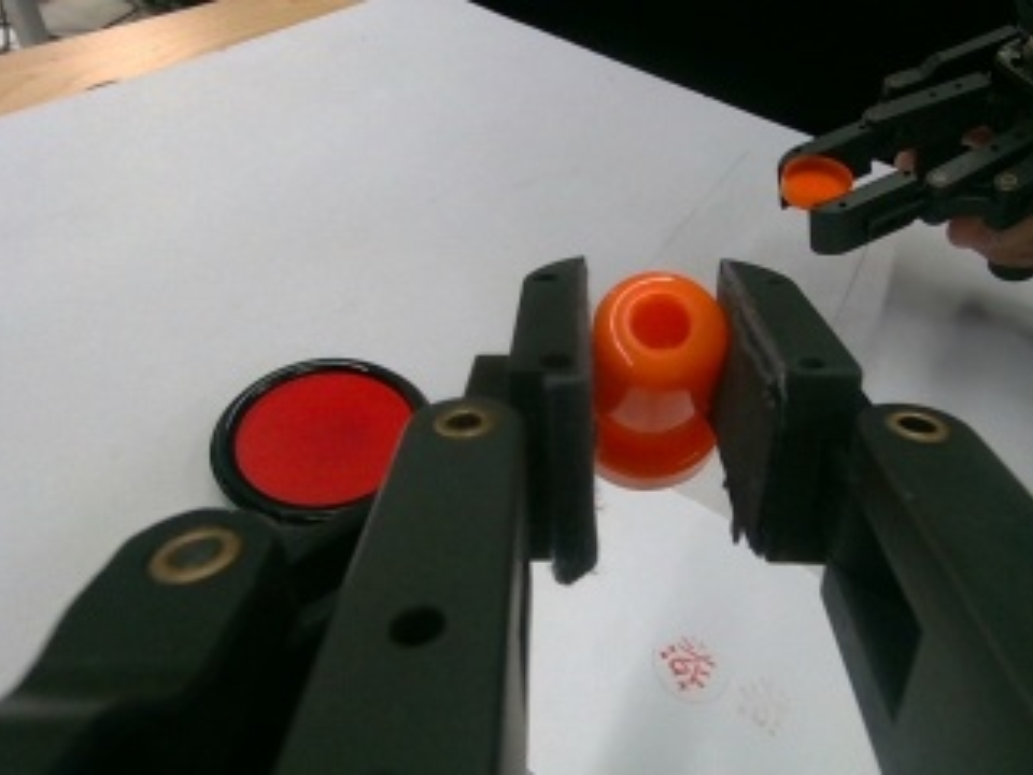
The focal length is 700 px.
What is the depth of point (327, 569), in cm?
7.0
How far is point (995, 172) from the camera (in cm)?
25.3
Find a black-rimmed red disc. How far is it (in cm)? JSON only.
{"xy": [311, 427], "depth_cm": 22.5}
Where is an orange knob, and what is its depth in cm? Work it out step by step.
Location: (656, 314)
Opposite edges: (660, 272), (660, 485)
Apparent size = 485 - 272 = 213 px
Physical size ~ 3.2 cm
Distance = focal length * physical size / apparent size = 700 * 3.2 / 213 = 10.5 cm
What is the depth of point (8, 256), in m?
0.27
